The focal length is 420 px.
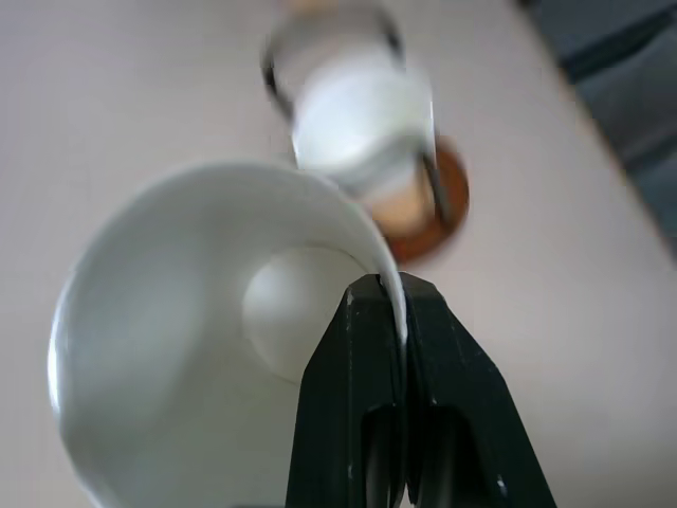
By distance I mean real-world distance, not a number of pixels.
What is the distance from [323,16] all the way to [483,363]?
328mm

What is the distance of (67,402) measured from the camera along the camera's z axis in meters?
0.078

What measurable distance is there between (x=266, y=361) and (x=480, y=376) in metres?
0.098

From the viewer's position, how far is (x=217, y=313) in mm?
137

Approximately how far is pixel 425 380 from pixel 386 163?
15.3cm

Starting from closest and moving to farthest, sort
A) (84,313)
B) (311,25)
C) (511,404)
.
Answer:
(511,404) → (84,313) → (311,25)

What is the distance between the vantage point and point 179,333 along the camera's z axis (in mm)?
121

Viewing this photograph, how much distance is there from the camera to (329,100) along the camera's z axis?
0.221 metres

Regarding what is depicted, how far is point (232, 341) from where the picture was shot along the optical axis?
0.464 feet

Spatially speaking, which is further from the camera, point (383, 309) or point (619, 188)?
point (619, 188)

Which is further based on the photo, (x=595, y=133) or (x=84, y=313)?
(x=595, y=133)

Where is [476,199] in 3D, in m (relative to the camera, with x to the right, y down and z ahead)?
(0.085, -0.035, 0.259)

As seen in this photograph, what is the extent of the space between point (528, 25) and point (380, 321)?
11.77 inches

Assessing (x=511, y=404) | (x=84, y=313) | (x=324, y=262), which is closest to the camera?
(x=511, y=404)

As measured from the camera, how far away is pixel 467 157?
268mm

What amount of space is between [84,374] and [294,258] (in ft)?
0.241

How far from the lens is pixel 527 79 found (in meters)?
0.272

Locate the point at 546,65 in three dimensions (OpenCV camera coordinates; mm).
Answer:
(137, -126, 272)

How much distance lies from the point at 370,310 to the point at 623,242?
0.734 ft

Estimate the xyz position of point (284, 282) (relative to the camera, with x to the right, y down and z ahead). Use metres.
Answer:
(-0.019, 0.009, 0.144)

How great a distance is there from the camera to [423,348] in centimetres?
6.4

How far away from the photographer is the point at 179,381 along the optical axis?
11.5 cm

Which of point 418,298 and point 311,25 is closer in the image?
point 418,298
